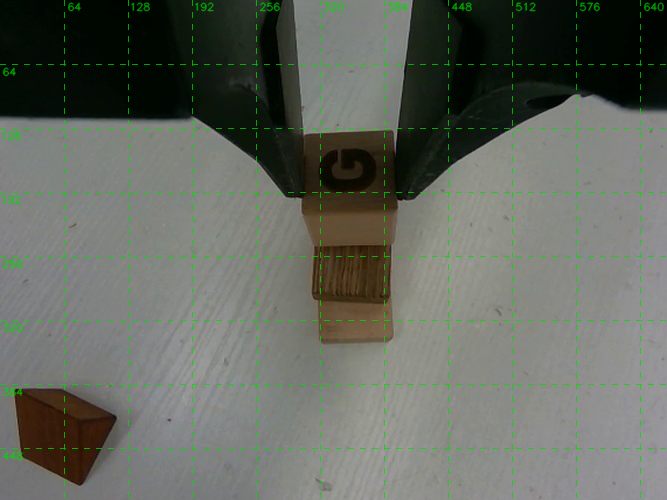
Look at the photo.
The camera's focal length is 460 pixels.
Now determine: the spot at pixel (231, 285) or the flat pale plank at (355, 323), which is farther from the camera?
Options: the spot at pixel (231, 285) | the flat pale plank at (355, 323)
the spot at pixel (231, 285)
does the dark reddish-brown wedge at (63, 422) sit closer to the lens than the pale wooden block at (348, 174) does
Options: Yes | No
No
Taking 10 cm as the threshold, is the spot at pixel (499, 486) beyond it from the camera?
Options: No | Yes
Yes
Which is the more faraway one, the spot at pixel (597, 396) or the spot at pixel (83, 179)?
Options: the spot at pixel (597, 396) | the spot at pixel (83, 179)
the spot at pixel (83, 179)
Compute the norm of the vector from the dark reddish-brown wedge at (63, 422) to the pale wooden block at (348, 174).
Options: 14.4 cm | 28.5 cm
14.4 cm
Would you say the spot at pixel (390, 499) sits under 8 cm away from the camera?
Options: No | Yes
No
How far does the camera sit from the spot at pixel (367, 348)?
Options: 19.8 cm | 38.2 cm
19.8 cm
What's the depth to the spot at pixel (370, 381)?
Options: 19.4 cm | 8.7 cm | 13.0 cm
19.4 cm
